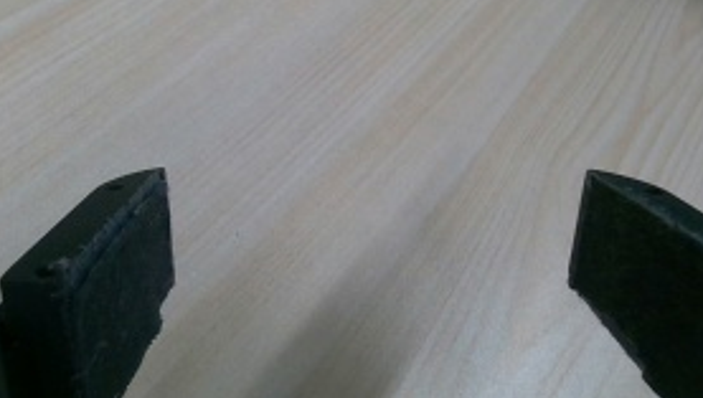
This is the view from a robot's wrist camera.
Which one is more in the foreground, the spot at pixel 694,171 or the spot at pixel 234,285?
spot at pixel 234,285
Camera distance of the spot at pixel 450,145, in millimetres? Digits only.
169
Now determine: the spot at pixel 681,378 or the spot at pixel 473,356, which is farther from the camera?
spot at pixel 473,356
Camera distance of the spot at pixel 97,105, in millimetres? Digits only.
142
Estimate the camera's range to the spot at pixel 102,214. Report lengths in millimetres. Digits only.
77
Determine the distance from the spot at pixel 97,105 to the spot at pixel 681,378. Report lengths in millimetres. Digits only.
138
